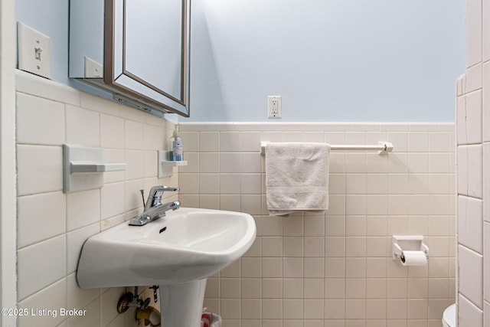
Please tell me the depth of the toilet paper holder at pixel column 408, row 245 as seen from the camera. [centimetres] 142.5 cm
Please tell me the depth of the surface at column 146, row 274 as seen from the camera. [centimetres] 79.1 cm
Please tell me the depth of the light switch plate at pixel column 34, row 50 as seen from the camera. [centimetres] 69.2 cm
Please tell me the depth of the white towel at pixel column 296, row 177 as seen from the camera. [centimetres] 133.9 cm
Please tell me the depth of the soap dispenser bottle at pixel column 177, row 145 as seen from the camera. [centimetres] 130.4 cm
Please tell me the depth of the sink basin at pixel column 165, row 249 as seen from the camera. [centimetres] 77.5 cm
